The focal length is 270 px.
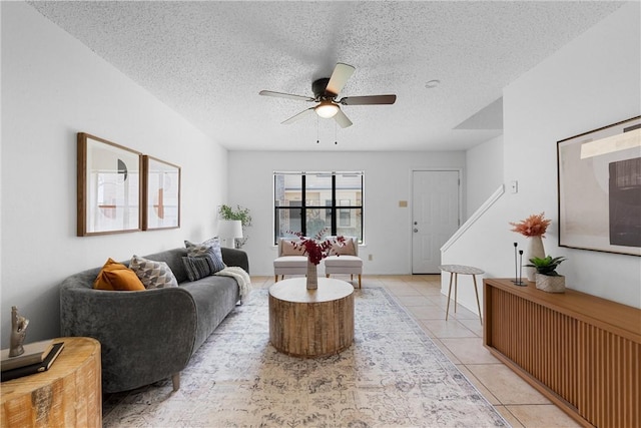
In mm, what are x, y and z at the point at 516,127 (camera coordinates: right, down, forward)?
(1884, -829, 2617)

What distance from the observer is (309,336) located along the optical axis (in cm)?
228

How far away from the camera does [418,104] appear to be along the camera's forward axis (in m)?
3.19

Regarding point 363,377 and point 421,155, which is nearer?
point 363,377

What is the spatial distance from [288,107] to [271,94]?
3.22 ft

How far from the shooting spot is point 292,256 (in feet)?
15.9

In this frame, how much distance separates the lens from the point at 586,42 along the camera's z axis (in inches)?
74.9

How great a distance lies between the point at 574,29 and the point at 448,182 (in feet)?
12.6

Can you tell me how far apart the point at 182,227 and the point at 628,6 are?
176 inches

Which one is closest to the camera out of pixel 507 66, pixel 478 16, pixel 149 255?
pixel 478 16

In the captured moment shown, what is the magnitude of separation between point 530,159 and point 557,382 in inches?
69.3

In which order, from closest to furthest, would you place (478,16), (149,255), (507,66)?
(478,16) → (507,66) → (149,255)

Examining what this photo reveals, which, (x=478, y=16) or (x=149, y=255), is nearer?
(x=478, y=16)

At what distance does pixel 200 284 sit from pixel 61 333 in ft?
3.85

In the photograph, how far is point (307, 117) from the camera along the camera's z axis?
3.55 metres

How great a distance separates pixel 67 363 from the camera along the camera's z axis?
1.29 metres

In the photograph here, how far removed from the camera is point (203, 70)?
239cm

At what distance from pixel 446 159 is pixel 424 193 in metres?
0.83

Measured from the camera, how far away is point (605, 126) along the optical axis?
1.77 meters

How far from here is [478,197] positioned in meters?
5.17

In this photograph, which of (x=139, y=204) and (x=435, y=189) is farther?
(x=435, y=189)

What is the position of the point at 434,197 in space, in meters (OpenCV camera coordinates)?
(2.33, -0.33, 5.58)

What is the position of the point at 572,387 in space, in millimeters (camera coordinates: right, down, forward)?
(1514, 1041, 1635)
